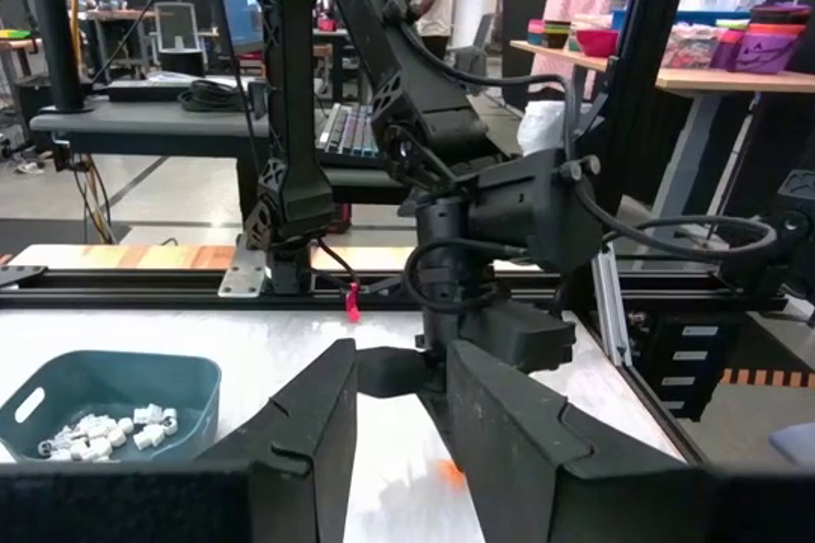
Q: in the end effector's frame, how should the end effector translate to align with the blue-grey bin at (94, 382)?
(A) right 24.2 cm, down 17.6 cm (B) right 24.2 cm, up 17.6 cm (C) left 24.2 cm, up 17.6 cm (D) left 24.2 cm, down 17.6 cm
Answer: (D) left 24.2 cm, down 17.6 cm
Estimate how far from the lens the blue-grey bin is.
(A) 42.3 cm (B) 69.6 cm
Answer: (A) 42.3 cm
